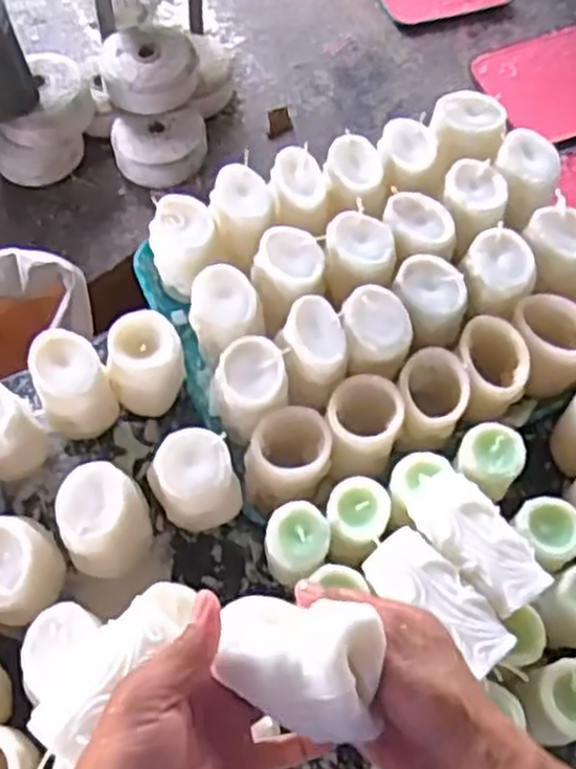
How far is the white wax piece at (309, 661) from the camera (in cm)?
39.7
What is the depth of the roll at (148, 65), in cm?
177.8
